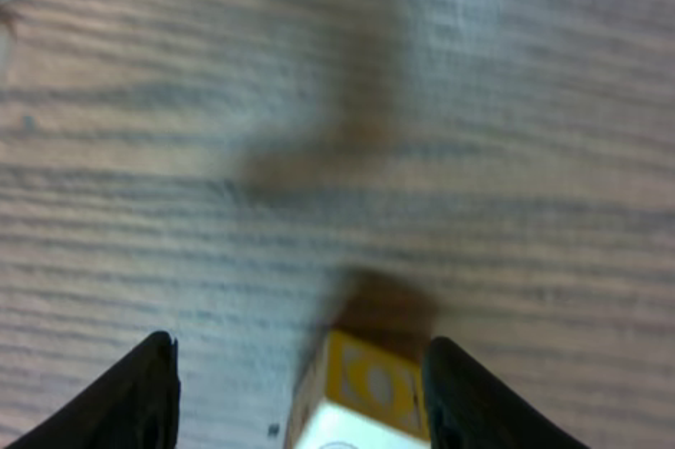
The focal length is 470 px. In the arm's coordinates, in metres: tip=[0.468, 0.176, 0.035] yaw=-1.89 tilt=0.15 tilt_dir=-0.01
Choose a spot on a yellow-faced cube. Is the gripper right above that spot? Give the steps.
Yellow-faced cube: at (359, 399)
Going straight down, the gripper lands at: (318, 272)
Offset right in the image ≈ 0.012 m
Offset up in the image ≈ -0.023 m
Image right, in the arm's axes = (cos(yaw), sin(yaw)) = (cos(-1.89), sin(-1.89)) = (-0.314, -0.949)
Image up, in the arm's axes = (-sin(yaw), cos(yaw)) = (0.949, -0.314)
Move = offset right × image right + offset up × image up = 0.012 × (-0.314, -0.949) + (-0.023) × (0.949, -0.314) = (-0.026, -0.004) m
New position = tip + move = (0.468, 0.176) + (-0.026, -0.004) = (0.442, 0.172) m
Distance to move = √((-0.026)² + (-0.004)²) = 0.026 m
Lined up (within 0.02 m)? 0.026 ≥ 0.02, so no
